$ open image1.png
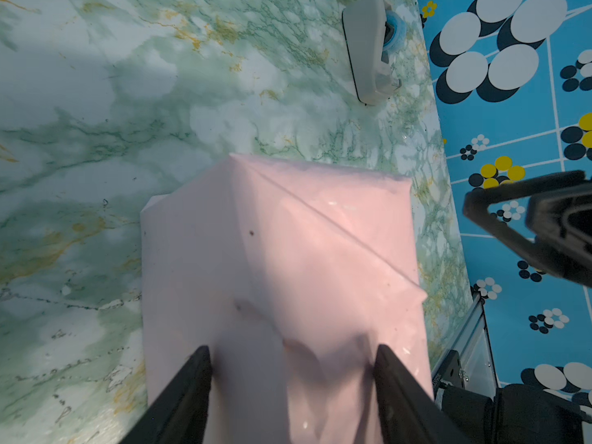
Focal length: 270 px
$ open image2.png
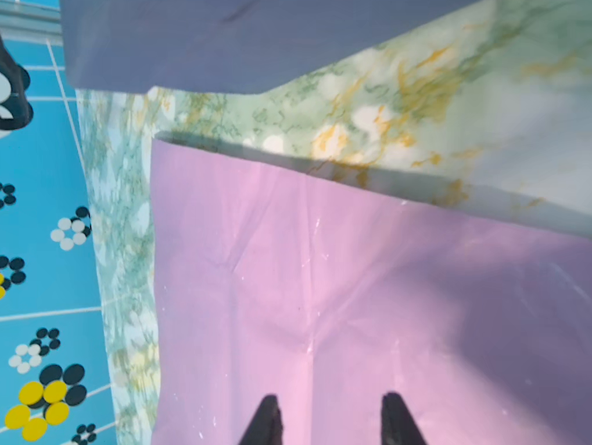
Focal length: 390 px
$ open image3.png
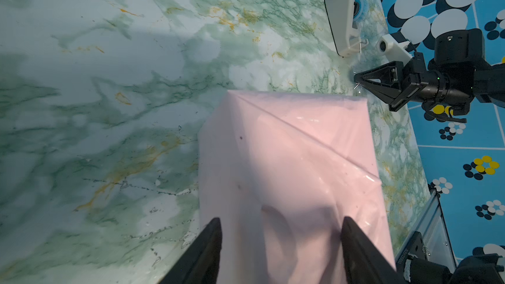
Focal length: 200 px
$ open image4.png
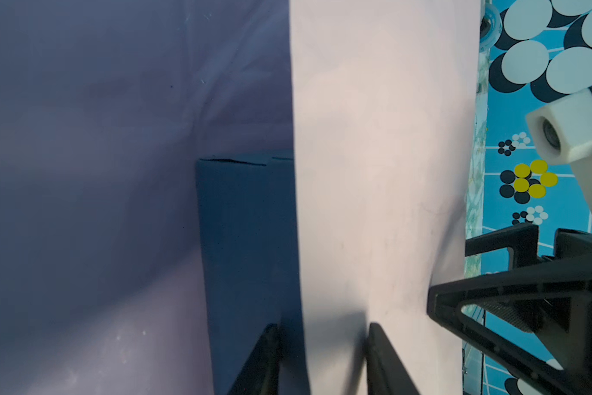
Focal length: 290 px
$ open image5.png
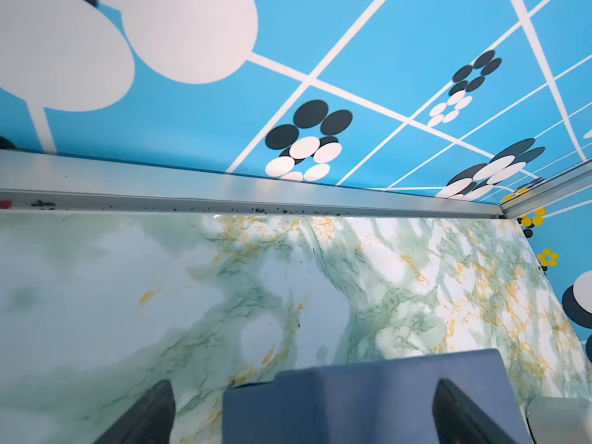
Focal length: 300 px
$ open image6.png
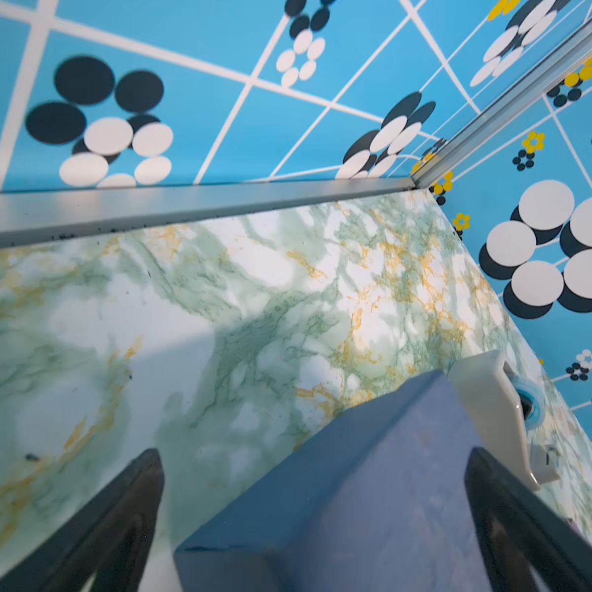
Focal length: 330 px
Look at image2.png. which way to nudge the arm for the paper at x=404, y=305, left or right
right
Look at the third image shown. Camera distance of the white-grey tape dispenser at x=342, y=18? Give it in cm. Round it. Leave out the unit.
36
